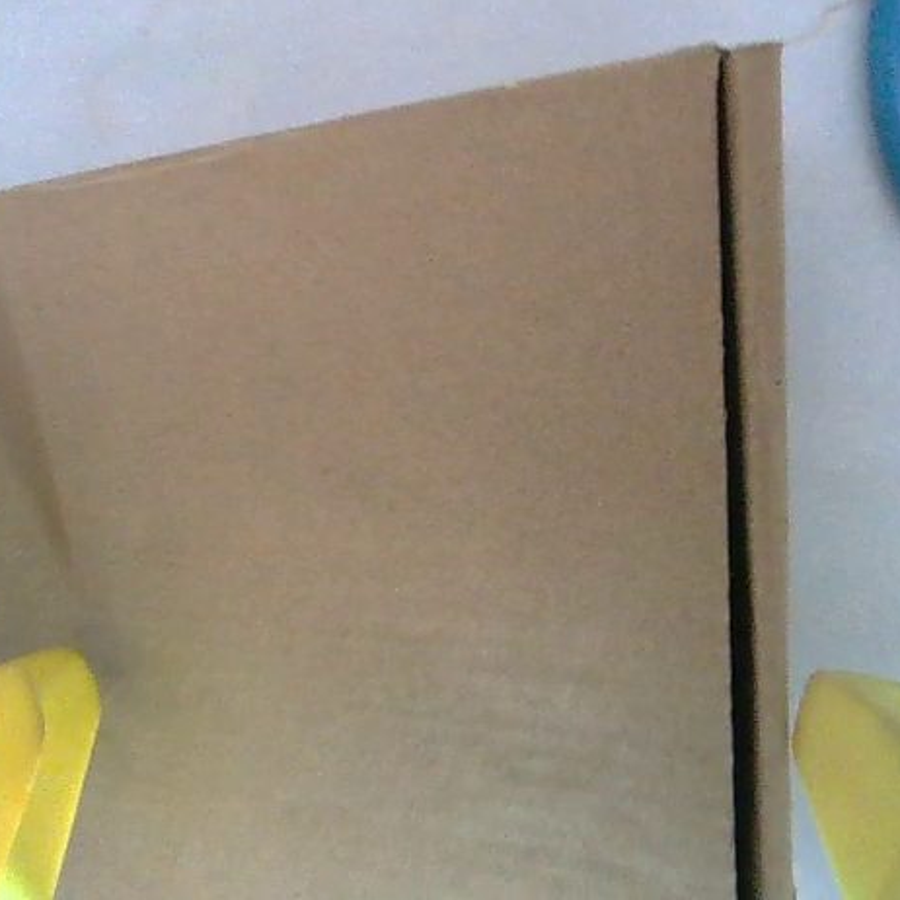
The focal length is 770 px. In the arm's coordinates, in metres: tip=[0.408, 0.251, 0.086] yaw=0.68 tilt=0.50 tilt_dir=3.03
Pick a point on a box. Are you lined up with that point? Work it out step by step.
Box: at (373, 509)
Spot straight below the gripper: (454, 662)
Error right in the picture ~ -0.013 m
Error up in the picture ~ 0.021 m
Picture right, in the arm's axes = (cos(yaw), sin(yaw)) = (cos(0.68), sin(0.68)) = (0.778, 0.629)
Picture up, in the arm's axes = (-sin(yaw), cos(yaw)) = (-0.629, 0.778)
Move = error right * picture right + error up * picture up = -0.013 * (0.778, 0.629) + 0.021 * (-0.629, 0.778) = (-0.023, 0.008) m
Goal = tip + move = (0.408, 0.251) + (-0.023, 0.008) = (0.385, 0.259) m
Length of the move = sqrt((-0.023)**2 + 0.008**2) = 0.024 m
Lined up (within 0.02 m)? 0.024 >= 0.02, so no
